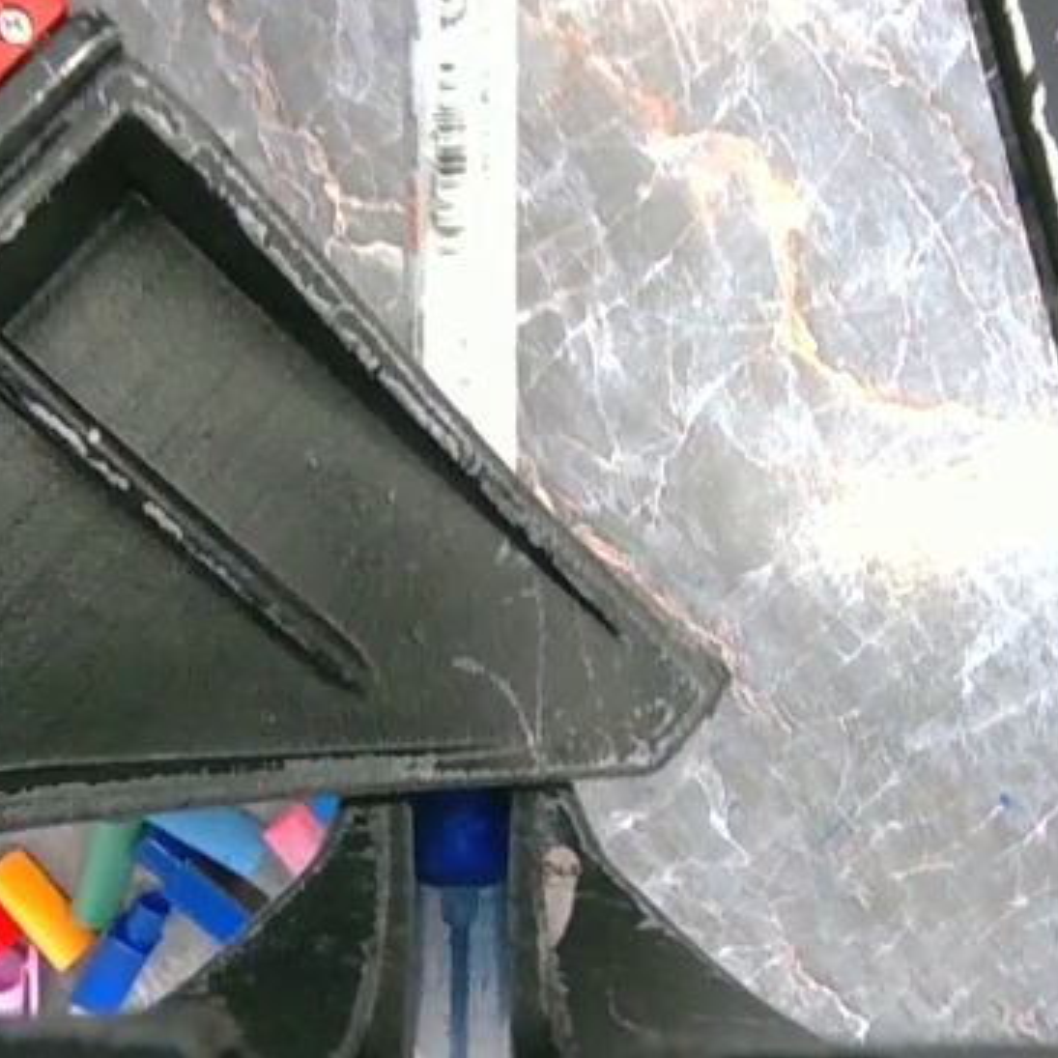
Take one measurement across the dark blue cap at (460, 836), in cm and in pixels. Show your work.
Real size ≈ 1.0 cm
Endpoints: (460, 789), (460, 885)
Size in pixels = 885 - 789 = 96 px
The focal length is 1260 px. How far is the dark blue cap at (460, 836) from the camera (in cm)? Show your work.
Distance = focal length × real size / size in pixels = 1260 × 1.0 / 96 = 13.1 cm
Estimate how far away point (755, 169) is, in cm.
25.5
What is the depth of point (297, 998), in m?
0.079
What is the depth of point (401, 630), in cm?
12.1
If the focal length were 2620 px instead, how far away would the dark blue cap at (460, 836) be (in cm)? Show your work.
Distance = focal length × real size / size in pixels = 2620 × 1.0 / 96 = 27.3 cm
